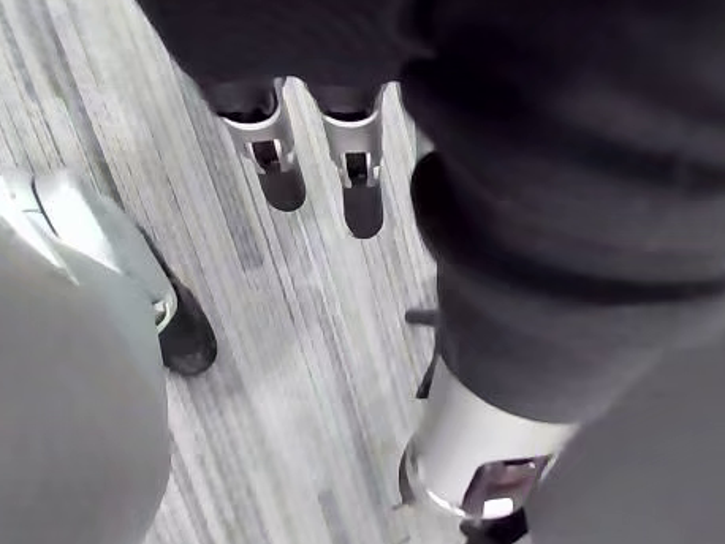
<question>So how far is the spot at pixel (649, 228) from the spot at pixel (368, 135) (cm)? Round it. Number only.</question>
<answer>9</answer>
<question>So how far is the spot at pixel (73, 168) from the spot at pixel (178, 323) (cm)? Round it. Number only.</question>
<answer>20</answer>
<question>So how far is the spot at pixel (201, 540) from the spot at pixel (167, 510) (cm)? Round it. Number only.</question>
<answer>6</answer>
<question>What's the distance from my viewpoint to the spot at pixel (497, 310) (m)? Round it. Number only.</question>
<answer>0.08</answer>
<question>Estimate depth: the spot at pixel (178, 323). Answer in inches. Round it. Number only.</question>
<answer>23</answer>
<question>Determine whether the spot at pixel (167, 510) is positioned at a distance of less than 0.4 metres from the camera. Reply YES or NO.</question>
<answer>NO.</answer>
